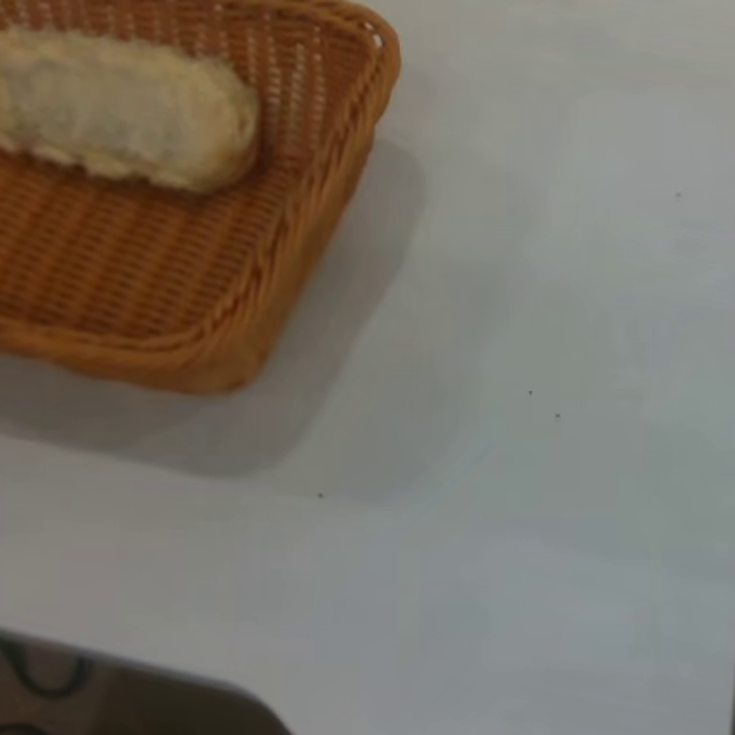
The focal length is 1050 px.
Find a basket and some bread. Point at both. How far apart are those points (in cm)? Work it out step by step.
Basket: pixel (141, 284), depth ≈ 49.5 cm
Bread: pixel (125, 110), depth ≈ 49.2 cm
Offset in the image plane ≈ 8.0 cm
Depth offset = 49.5 − 49.2 = 0.3 cm
Straight-line distance = √(offset in the image plane² + depth offset²) = √(8.0² + 0.3²) = 8.0 cm
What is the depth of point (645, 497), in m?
0.450
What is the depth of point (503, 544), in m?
0.441
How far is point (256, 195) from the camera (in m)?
0.518
